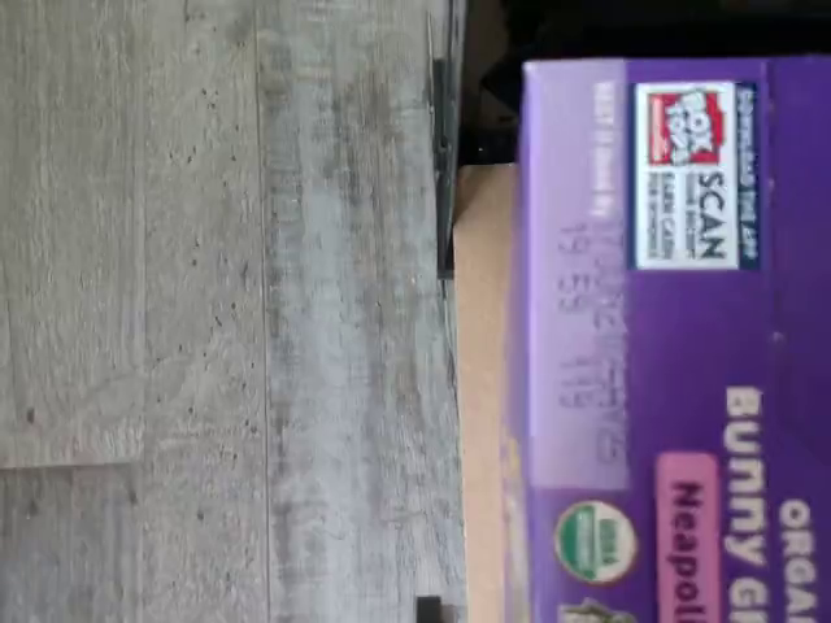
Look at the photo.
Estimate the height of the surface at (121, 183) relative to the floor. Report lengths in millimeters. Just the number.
0
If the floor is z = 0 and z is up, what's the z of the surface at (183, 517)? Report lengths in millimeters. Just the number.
0
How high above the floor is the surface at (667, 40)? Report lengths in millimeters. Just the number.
135
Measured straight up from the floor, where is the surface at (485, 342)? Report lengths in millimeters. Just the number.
74
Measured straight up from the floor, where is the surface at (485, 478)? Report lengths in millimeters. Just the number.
72
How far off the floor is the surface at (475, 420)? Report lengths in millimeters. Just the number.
71
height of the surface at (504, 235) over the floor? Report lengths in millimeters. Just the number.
74
